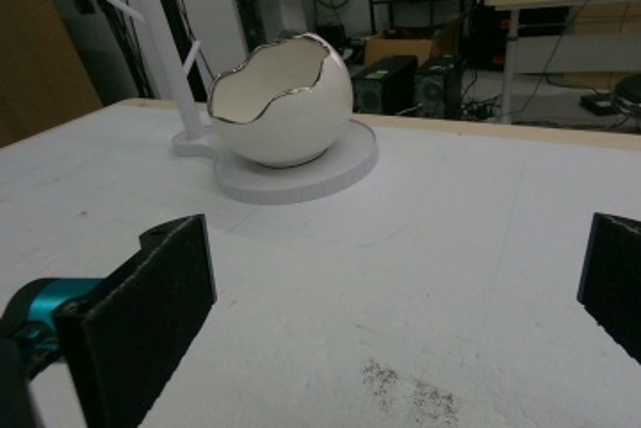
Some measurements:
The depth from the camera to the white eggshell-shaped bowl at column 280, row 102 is 30.1 cm.
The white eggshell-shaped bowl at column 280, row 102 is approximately 12.3 cm in width.
